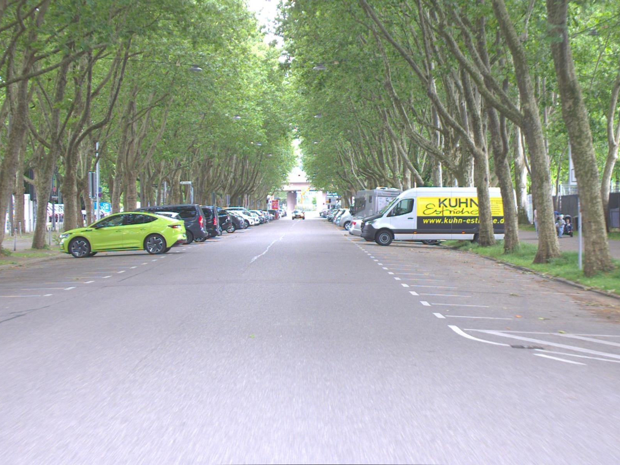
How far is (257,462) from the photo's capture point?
8.19 metres

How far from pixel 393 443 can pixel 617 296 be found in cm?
2017

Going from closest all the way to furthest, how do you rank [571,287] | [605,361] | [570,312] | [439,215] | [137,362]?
1. [137,362]
2. [605,361]
3. [570,312]
4. [571,287]
5. [439,215]

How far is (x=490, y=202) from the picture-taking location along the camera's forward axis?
5426cm

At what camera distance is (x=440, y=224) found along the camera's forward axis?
5812 cm

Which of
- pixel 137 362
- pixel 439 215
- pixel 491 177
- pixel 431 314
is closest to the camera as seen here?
pixel 137 362

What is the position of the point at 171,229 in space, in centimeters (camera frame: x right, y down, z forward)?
(-505, -11, 4845)

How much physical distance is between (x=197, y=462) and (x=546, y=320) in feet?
43.2

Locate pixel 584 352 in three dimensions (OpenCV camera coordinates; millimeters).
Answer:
(3237, 1411, 15649)

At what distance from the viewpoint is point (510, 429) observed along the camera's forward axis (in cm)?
949

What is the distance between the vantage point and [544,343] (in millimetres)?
16740

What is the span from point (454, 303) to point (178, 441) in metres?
14.8

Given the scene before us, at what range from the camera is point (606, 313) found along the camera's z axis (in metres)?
22.9

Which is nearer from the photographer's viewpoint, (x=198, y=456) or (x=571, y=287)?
(x=198, y=456)

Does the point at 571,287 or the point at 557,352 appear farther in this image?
the point at 571,287

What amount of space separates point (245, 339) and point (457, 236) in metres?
42.7

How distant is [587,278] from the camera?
32.7 meters

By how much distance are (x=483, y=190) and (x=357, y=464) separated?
50718mm

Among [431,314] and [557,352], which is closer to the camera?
[557,352]

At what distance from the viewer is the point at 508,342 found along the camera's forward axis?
1654 centimetres

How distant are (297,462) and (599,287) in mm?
23231

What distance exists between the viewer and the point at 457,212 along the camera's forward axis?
5815 centimetres

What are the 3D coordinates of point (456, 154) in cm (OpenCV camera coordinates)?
(760, -404, 6879)
